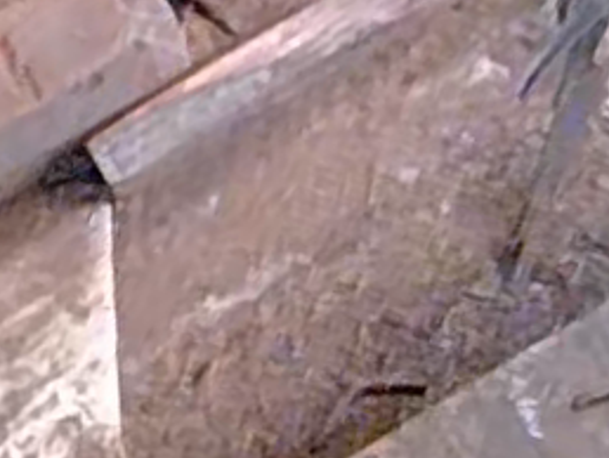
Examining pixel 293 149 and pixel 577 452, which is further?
pixel 293 149

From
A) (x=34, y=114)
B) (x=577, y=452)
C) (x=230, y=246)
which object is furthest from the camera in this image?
(x=230, y=246)

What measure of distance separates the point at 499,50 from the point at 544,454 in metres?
0.18

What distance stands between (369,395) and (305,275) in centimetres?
5.1

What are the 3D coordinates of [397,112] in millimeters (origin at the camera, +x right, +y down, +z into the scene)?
(35, -44, 523)

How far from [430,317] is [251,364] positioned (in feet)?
0.22

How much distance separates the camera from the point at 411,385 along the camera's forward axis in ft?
1.60

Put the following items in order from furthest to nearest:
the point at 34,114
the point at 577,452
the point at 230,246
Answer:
the point at 230,246 > the point at 34,114 > the point at 577,452

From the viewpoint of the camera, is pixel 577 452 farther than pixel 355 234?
No

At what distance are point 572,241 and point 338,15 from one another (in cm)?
12.0

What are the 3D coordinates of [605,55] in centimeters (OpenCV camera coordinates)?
(11.5, -6.7, 52.8)

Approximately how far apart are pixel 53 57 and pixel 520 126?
17.7 cm

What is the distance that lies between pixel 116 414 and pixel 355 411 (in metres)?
0.09

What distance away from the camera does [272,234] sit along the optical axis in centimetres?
51.1

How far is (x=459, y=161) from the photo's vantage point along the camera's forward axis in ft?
1.70

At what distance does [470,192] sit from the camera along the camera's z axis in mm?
513

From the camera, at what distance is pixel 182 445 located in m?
0.48

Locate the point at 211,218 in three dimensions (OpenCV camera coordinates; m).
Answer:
(-0.035, -0.004, 0.512)

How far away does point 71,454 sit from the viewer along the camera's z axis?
48.7 cm

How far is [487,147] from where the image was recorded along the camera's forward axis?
1.702 feet

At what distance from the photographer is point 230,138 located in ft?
1.71

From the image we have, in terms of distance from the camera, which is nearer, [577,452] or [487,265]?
[577,452]

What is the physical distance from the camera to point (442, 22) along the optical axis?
1.748 ft
